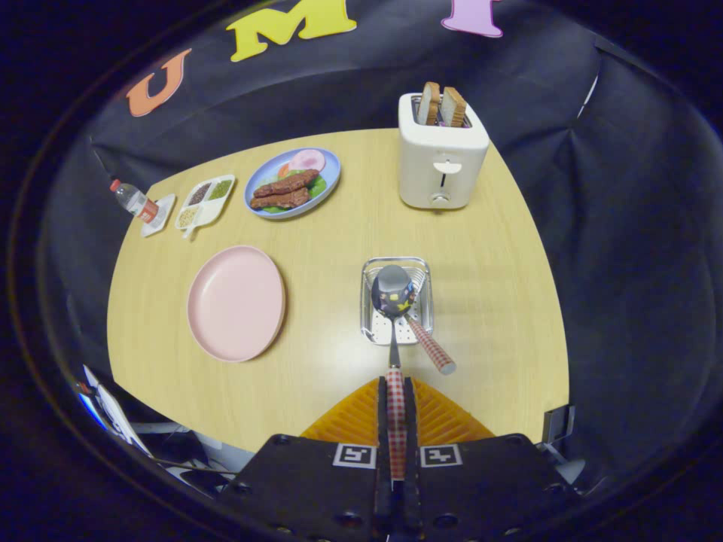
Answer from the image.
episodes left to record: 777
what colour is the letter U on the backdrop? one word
Orange
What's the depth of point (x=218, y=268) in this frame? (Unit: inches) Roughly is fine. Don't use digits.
Sixteen inches.
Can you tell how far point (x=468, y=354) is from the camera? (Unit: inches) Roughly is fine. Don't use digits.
Twelve inches.
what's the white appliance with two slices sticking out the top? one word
Toaster
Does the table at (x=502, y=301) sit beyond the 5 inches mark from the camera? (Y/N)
Y.
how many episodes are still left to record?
777 episodes
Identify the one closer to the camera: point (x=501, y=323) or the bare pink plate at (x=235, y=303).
Point (x=501, y=323).
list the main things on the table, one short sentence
There's a toaster with bread, a blue plate of food, an empty pink plate, a divided dish, a small bottle, and a metal tray with utensils.
